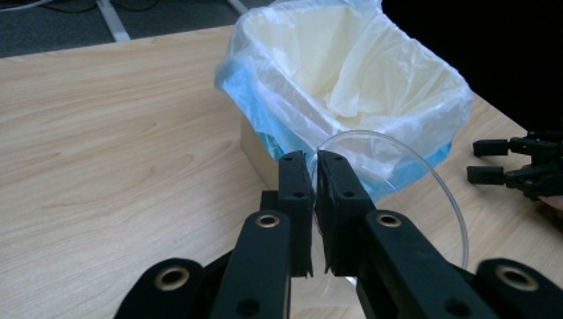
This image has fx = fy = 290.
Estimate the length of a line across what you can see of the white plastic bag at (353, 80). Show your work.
Physical size ≈ 21.0 cm
Edge pixels: (217, 76), (466, 84)
Size in pixels = sqrt((466 - 217)^2 + (84 - 76)^2) = 249 px
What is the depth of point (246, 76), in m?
0.19
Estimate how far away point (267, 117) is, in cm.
19.1
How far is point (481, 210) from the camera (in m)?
0.36
